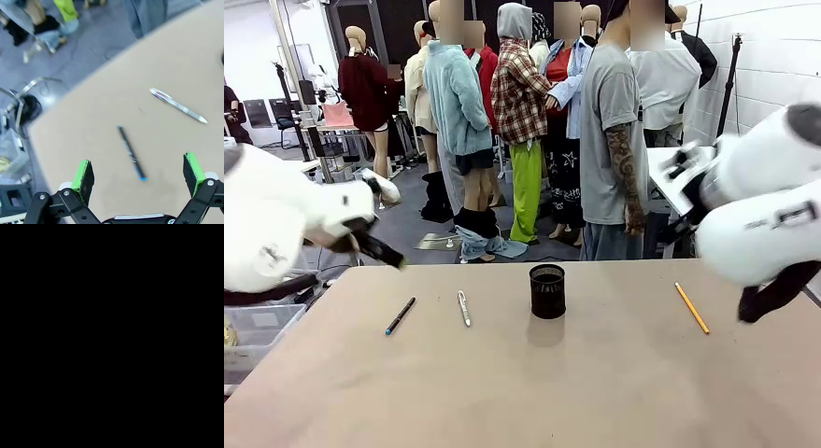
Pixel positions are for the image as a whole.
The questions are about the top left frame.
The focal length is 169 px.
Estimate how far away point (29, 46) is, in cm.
210.4
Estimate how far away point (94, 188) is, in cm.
36.5
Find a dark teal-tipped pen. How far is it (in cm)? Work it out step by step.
Position in the image: (131, 152)
Endpoints: (118, 126), (144, 180)
Size in the image = √((144 − 118)² + (180 − 126)²) = 60 px
Physical size ≈ 13.5 cm
Depth = focal length × physical size ÷ size in the image = 169 × 13.5 ÷ 60 = 38.0 cm
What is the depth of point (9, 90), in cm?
193.7
